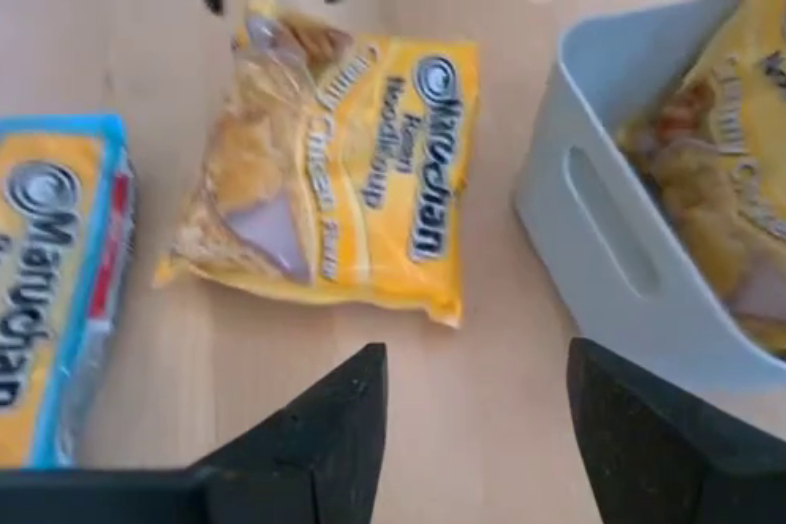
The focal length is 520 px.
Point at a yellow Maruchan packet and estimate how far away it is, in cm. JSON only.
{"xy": [321, 220], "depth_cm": 19.4}
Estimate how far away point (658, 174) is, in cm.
23.7
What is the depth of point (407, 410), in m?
0.198
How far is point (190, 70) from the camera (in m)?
0.253
